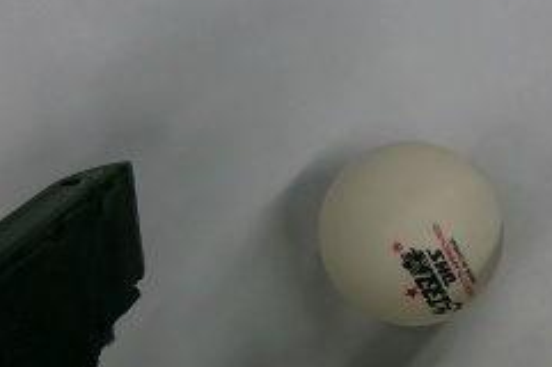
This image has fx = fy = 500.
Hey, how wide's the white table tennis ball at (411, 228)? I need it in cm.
I'd say 3.5 centimetres.
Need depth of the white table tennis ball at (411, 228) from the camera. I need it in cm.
Its depth is about 9.0 centimetres.
